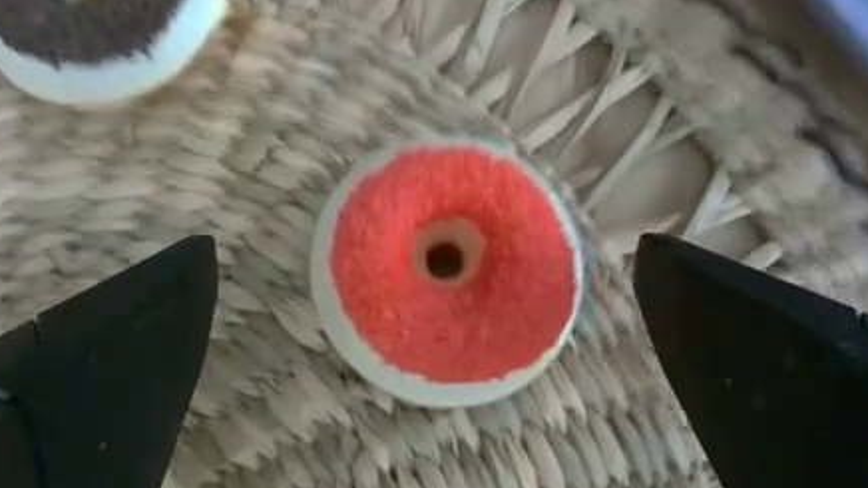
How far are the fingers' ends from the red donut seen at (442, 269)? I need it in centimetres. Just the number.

0.7

